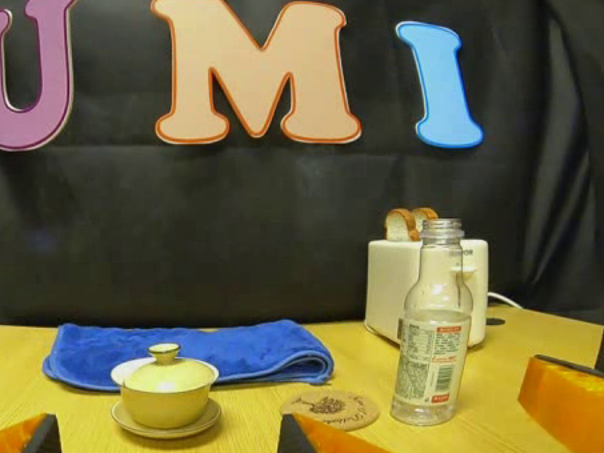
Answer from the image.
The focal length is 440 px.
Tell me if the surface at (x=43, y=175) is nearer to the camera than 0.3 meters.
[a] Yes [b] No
b
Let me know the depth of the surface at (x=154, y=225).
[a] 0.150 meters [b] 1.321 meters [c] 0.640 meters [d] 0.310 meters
c
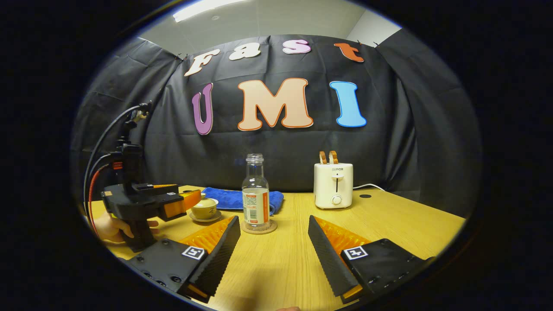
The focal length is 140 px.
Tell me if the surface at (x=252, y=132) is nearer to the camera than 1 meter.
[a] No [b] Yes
b
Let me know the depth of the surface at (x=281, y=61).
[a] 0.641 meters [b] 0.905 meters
a
